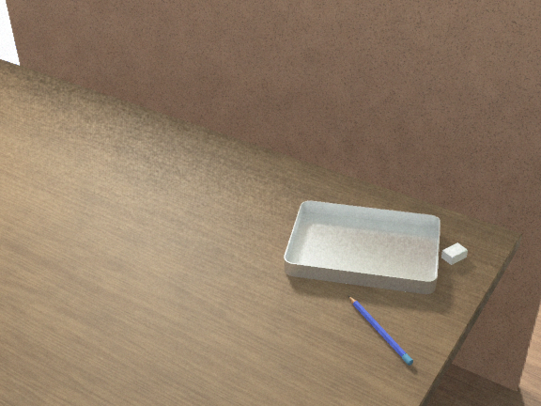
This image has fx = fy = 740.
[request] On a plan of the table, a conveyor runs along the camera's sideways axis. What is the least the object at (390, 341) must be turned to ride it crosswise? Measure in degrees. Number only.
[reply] 28
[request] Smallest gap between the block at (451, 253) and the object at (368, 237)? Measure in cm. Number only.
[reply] 0.6
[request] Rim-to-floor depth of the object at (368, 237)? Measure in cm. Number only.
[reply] 2.4
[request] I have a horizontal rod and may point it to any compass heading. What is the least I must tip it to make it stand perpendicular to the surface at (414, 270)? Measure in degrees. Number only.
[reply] 90
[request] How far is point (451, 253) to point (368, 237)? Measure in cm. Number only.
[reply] 13.7
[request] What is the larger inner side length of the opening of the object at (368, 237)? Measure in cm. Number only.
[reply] 22.9
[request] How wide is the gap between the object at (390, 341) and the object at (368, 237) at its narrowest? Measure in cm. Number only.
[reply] 3.0
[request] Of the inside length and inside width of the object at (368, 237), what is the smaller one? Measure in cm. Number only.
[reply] 16.2
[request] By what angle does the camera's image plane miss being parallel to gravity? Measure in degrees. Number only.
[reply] 36
